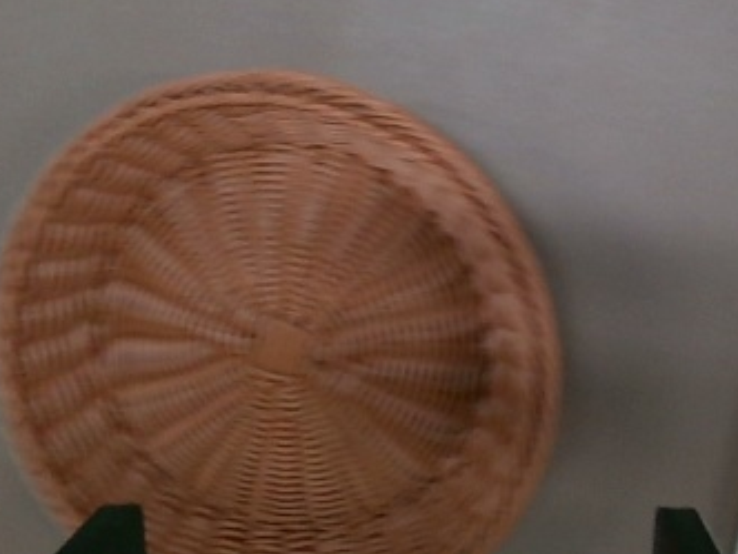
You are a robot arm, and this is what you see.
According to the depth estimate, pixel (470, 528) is 43.9 cm from the camera.
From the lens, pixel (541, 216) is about 45.2 cm away.
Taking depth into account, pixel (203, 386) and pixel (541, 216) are 21.1 cm apart.
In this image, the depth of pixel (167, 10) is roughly 47.3 cm.
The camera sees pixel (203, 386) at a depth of 50.0 cm.
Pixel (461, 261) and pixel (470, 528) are 13.6 cm apart.
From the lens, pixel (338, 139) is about 43.9 cm away.
